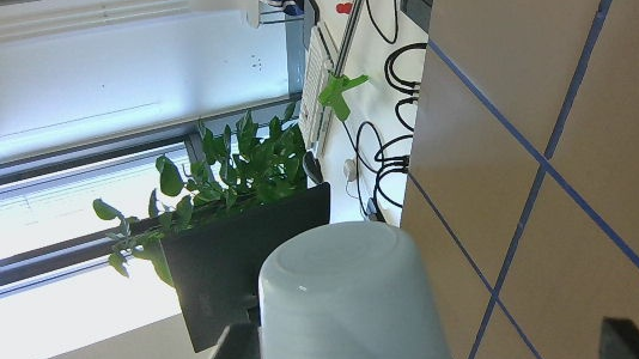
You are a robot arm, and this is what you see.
How far above or below the gripper's pointing line is the white IKEA cup at pixel (354, 348) in the wrist camera image? No need to be exact. Write numbers in words.
Ten millimetres down.
Is the white IKEA cup at pixel (354, 348) rightward of where the gripper currently is? Reply YES or NO.
NO.
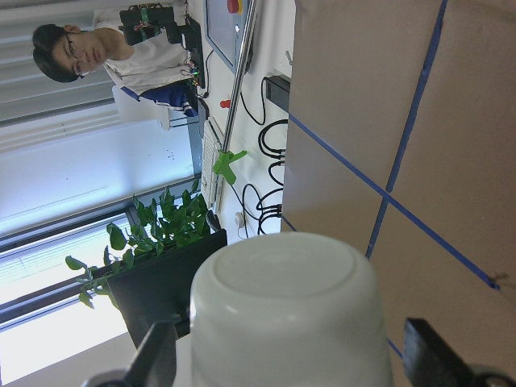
How far above or below the gripper's pointing line is the white IKEA cup at pixel (285, 306) in the wrist camera image? No need to be exact. Write numbers in words.
Twenty-seven millimetres up.
